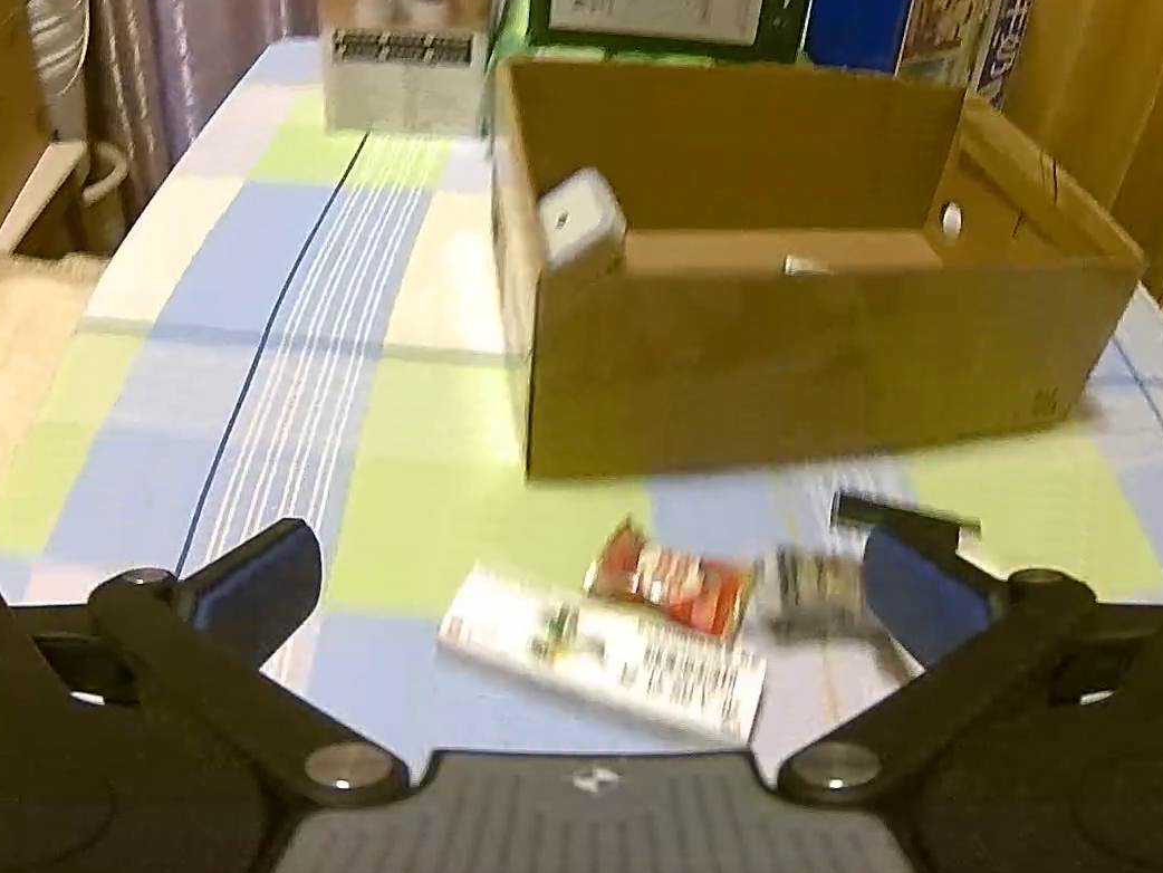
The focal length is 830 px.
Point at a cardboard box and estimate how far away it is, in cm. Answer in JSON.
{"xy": [786, 304], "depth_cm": 35.0}
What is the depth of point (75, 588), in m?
0.32
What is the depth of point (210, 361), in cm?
44.2
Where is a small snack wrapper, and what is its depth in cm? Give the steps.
Location: (700, 591)
Opposite edges: (600, 553), (746, 605)
Size in the image = √((746 − 600)² + (605 − 553)²) = 155 px
Real size ≈ 6.8 cm
Depth = focal length × real size / size in the image = 830 × 6.8 / 155 = 36.4 cm
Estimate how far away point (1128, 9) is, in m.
0.79
